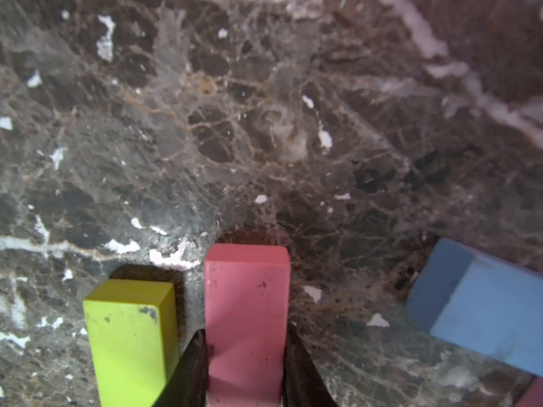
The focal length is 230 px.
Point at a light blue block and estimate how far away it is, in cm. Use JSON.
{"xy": [481, 303], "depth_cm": 7.0}
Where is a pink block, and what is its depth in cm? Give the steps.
Position in the image: (246, 270)
Endpoints: (206, 325), (286, 325)
Span in the image = 286 - 206 = 80 px
Real span ≈ 2.8 cm
Depth = focal length × real span / span in the image = 230 × 2.8 / 80 = 8.1 cm
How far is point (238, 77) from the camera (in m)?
0.075
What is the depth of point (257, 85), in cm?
7.5
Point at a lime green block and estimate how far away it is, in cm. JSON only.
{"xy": [128, 307], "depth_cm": 8.2}
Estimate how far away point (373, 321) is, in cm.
9.0
